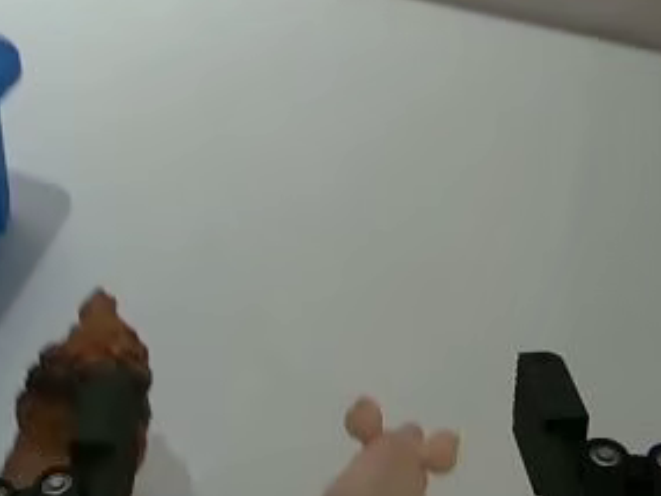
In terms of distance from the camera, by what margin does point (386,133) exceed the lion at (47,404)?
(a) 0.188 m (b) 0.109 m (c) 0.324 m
(a)

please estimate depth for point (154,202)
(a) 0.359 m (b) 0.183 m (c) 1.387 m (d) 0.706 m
(a)

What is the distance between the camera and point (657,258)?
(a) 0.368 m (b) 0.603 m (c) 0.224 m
(a)

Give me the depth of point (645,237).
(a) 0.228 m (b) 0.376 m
(b)

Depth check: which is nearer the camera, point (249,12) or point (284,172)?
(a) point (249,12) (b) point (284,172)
(b)

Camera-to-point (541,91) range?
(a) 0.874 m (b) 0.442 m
(b)

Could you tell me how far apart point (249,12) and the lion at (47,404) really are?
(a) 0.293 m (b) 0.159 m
(a)

